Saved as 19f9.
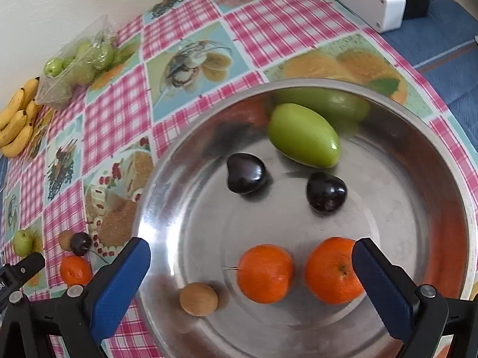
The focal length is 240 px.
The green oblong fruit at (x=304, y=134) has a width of 36 mm.
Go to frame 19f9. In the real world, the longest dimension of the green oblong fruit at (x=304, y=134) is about 53 mm.
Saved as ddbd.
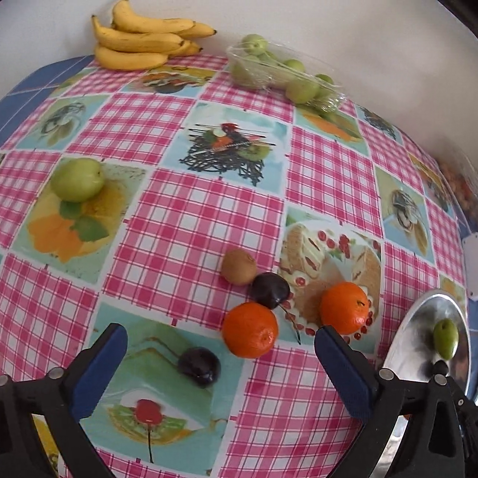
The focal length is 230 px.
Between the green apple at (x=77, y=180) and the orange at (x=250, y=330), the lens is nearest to the orange.
